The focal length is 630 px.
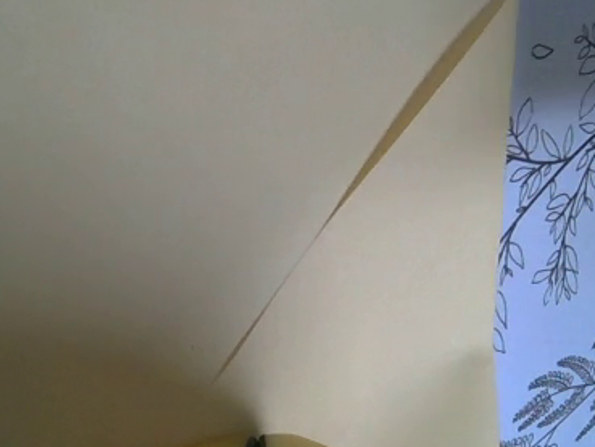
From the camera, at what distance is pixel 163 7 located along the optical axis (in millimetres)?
73

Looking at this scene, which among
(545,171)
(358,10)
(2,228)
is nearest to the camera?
(2,228)

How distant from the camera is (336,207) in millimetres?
93

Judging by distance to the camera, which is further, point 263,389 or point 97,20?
point 263,389

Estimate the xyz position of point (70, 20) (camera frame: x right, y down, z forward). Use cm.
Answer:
(-2.5, -2.2, 6.7)

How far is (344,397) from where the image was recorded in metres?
0.101

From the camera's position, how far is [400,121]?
97 mm

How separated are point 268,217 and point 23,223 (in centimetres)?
3.3

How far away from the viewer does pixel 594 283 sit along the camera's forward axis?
0.137 metres

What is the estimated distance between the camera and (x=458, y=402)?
4.63 inches

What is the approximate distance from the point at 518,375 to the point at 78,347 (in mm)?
89

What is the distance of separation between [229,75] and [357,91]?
2.1cm

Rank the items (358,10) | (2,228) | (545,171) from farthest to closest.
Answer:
(545,171) → (358,10) → (2,228)

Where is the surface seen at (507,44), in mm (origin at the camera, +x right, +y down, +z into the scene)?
(34, -30, 108)

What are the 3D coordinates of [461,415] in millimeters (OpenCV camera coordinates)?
(30, 36, 119)

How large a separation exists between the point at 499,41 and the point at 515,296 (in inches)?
1.85

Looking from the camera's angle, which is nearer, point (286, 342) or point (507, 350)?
point (286, 342)

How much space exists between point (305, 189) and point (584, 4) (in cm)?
6.7

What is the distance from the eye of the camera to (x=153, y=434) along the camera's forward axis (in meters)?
0.082

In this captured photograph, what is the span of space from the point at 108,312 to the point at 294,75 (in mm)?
39

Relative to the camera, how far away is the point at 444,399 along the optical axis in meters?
0.115

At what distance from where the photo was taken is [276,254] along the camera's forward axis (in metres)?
0.088

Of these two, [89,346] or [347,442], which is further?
[347,442]
